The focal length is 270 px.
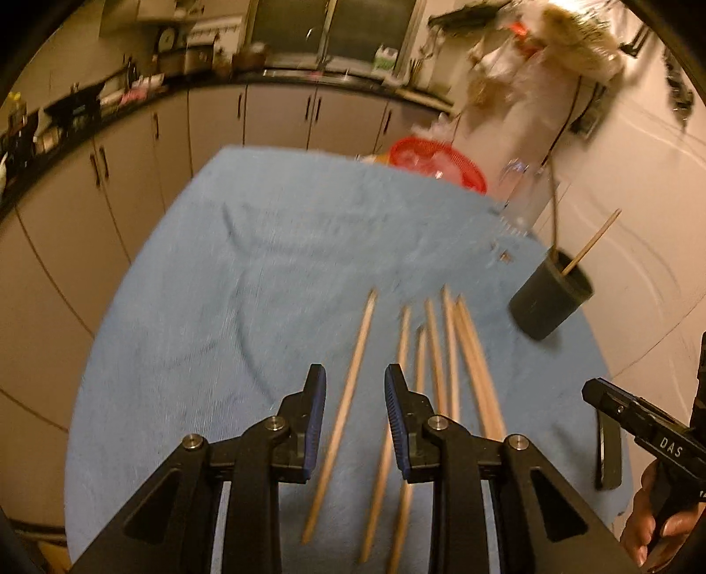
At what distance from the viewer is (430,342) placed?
0.253 meters

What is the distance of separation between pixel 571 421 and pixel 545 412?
5.5 cm

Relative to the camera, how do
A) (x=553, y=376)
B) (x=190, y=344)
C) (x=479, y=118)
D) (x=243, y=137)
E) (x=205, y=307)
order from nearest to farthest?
1. (x=190, y=344)
2. (x=205, y=307)
3. (x=553, y=376)
4. (x=479, y=118)
5. (x=243, y=137)

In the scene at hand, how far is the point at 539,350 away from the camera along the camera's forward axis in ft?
0.929

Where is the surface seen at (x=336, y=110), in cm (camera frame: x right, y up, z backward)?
(-8.3, 97.7, -112.0)

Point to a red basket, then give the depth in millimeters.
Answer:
(437,164), 687 millimeters

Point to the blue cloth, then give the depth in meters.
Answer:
[264, 265], 0.266 meters

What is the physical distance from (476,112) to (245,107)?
1129mm

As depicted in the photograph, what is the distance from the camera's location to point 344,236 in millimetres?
323

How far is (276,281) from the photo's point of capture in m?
0.256

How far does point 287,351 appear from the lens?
215 millimetres

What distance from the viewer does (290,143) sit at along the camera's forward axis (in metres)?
1.255

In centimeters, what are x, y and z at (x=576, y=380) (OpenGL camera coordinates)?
(30.5, -10.5, -26.6)

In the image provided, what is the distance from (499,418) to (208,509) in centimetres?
24.2

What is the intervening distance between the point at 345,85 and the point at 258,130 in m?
0.511

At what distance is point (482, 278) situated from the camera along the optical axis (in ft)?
1.112

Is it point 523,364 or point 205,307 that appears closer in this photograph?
point 205,307

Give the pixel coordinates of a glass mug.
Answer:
(525,199)

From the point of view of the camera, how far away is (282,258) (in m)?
0.277

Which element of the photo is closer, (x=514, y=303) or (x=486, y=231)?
(x=514, y=303)
